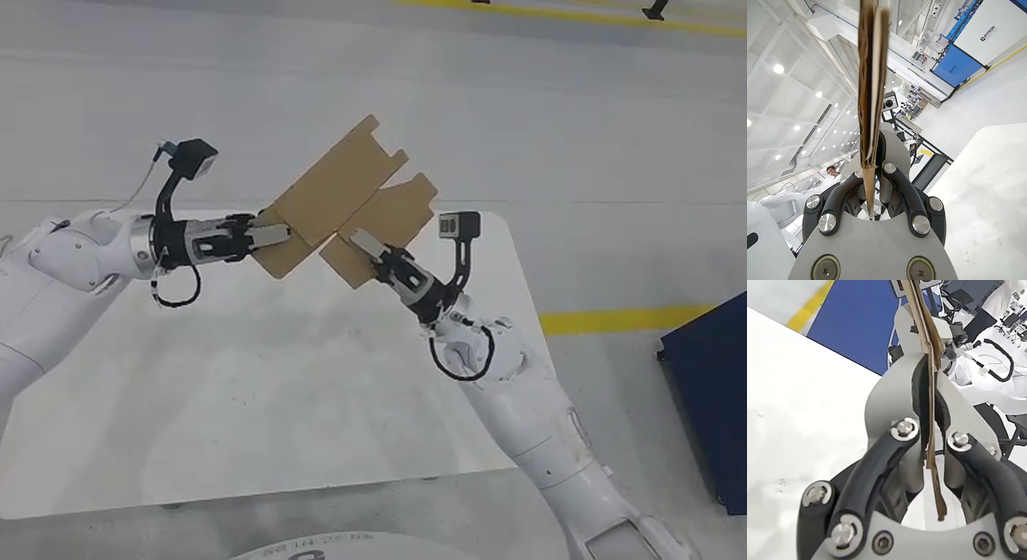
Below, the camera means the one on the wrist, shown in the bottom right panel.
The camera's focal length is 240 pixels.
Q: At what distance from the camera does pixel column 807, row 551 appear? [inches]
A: Approximately 3 in.
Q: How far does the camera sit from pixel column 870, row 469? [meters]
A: Approximately 0.08 m.
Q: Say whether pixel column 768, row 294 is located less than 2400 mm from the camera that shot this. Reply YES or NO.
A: YES.
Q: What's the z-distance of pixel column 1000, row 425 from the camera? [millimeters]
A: Approximately 1654 mm.
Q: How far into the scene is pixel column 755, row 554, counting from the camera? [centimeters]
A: Approximately 36 cm.
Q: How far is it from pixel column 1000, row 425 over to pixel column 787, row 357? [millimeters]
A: Approximately 1506 mm.
